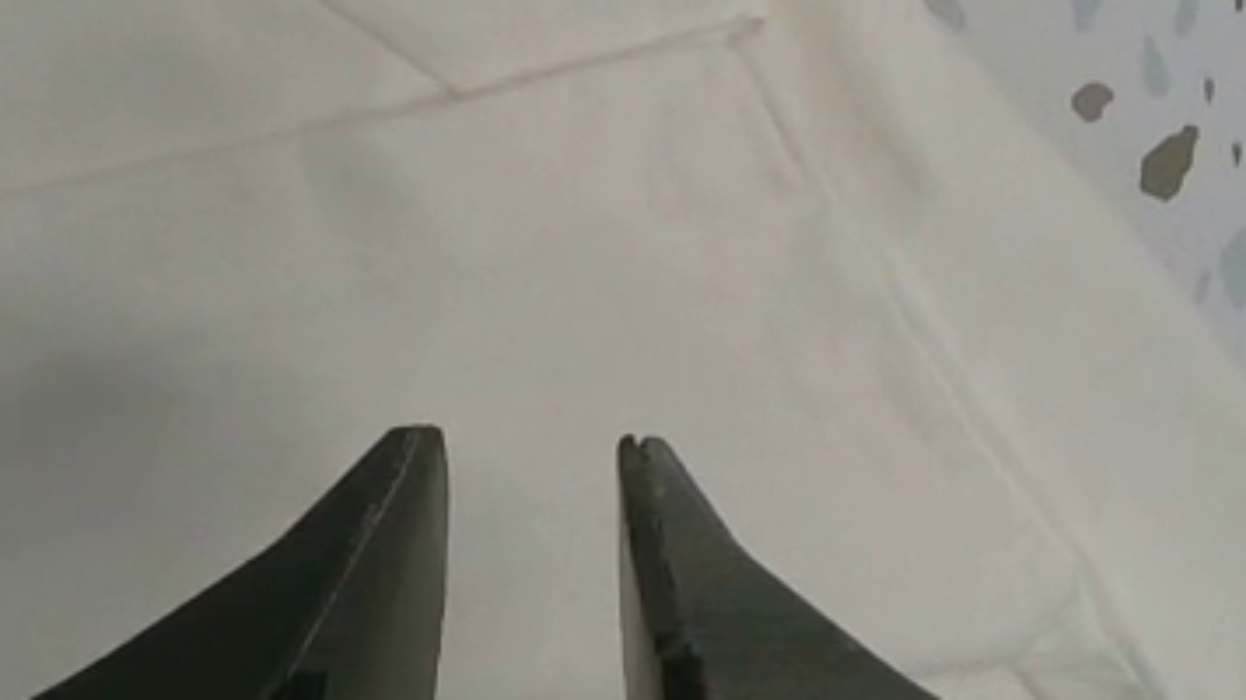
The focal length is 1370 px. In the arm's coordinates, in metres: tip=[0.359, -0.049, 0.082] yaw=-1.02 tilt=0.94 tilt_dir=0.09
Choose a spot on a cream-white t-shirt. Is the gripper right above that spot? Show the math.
Cream-white t-shirt: at (341, 85)
Where the gripper would land: (297, 381)
Gap right in the image ≈ 0.007 m
Gap up in the image ≈ 0.046 m
Image right, in the arm's axes = (cos(yaw), sin(yaw)) = (cos(-1.02), sin(-1.02)) = (0.523, -0.852)
Image up, in the arm's axes = (-sin(yaw), cos(yaw)) = (0.852, 0.523)
Move = gap right × image right + gap up × image up = 0.007 × (0.523, -0.852) + 0.046 × (0.852, 0.523) = (0.043, 0.018) m
Target = tip + move = (0.359, -0.049) + (0.043, 0.018) = (0.402, -0.031) m
Length of the move = √(0.043² + 0.018²) = 0.047 m
Lined up (within 0.02 m)? 0.047 ≥ 0.02, so no
